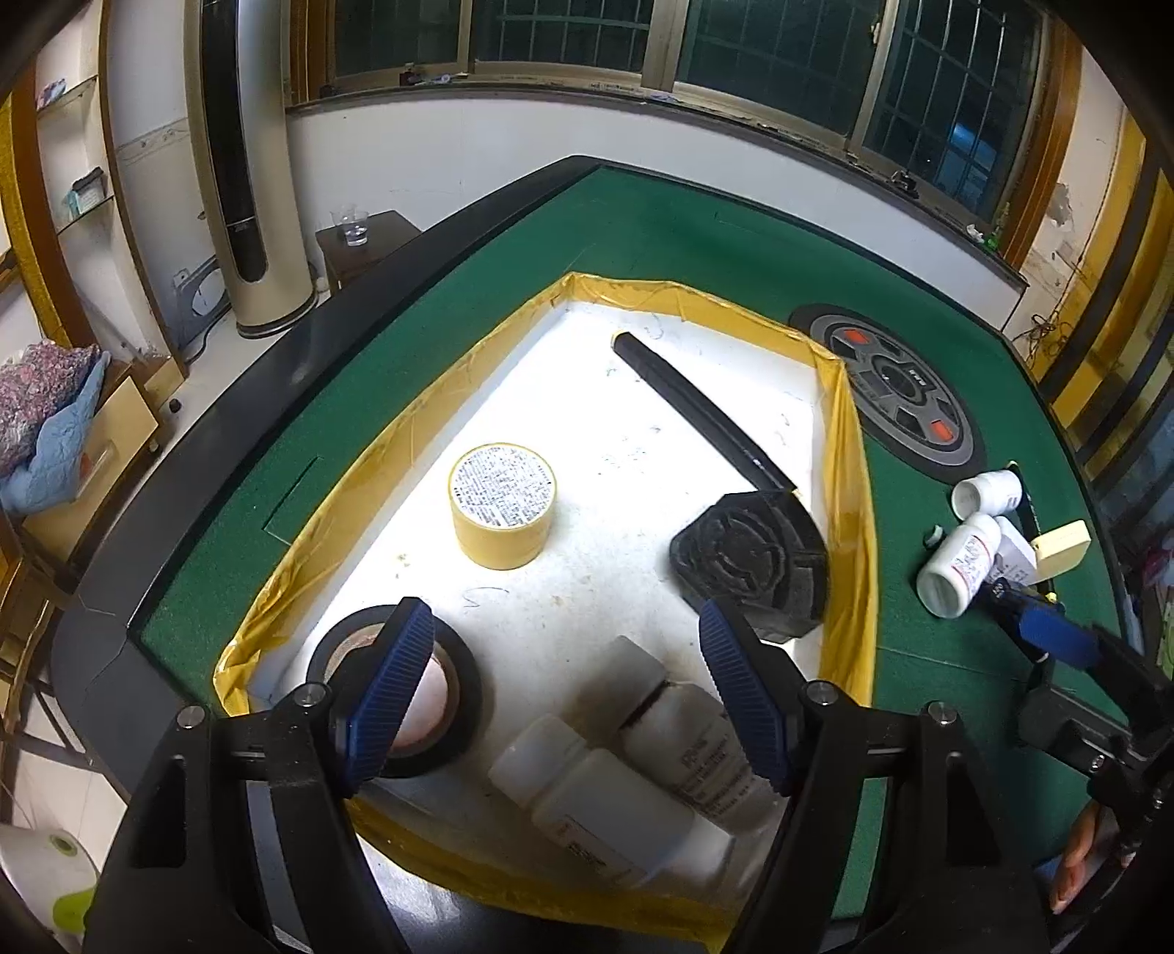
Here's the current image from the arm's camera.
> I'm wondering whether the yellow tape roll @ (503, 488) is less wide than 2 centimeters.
No.
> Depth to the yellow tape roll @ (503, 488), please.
159 millimeters.
